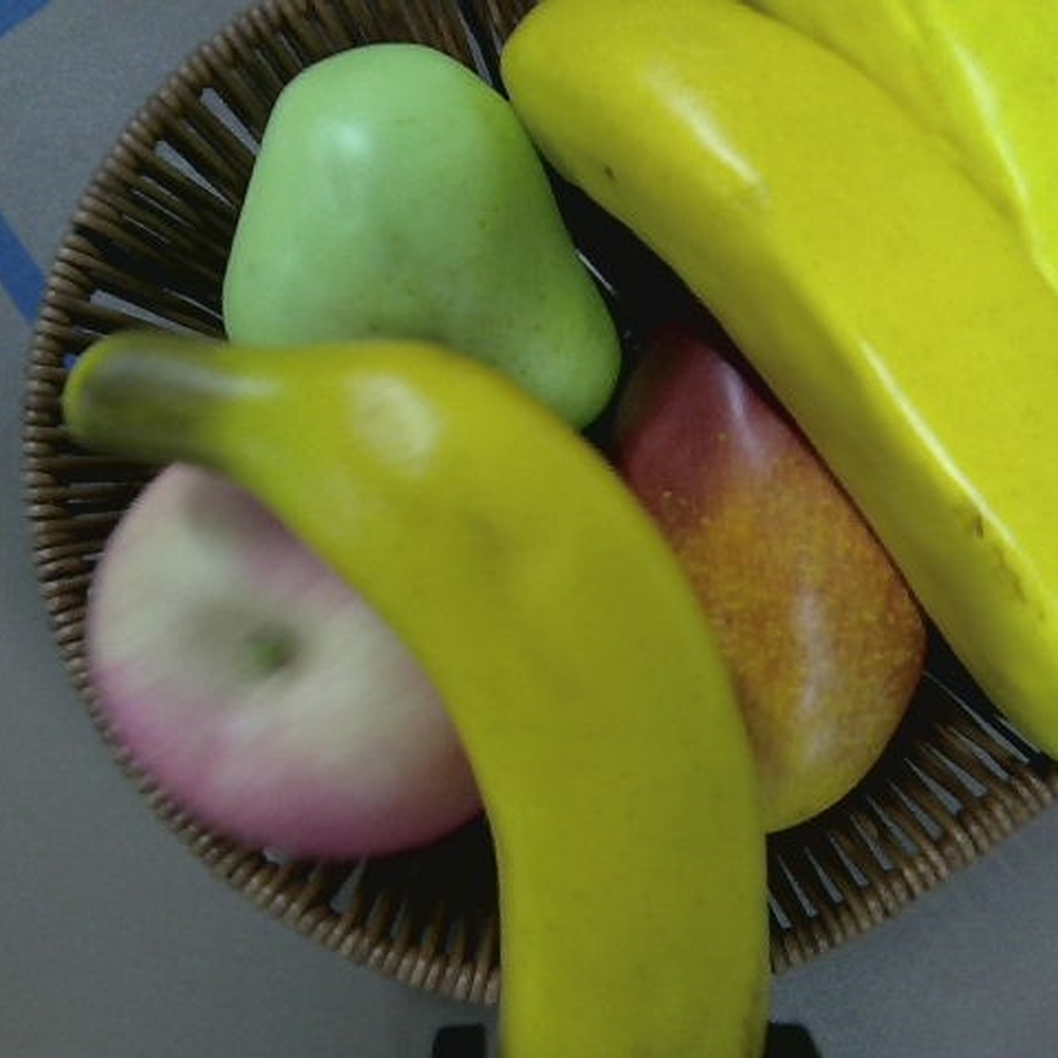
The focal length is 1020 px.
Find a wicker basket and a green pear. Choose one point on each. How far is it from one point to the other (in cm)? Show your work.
Wicker basket: pixel (955, 783), depth ~ 19.8 cm
Green pear: pixel (402, 219), depth ~ 18.1 cm
Difference in the image plane ~ 14.9 cm
Depth difference = 19.8 - 18.1 = 1.7 cm
Distance = sqrt(difference in the image plane**2 + depth difference**2) = sqrt(14.9**2 + 1.7**2) = 15.0 cm
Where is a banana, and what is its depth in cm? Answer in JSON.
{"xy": [880, 296], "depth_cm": 15.4}
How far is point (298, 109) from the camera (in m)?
0.185
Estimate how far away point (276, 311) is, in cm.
18.8
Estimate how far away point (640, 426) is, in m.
0.199
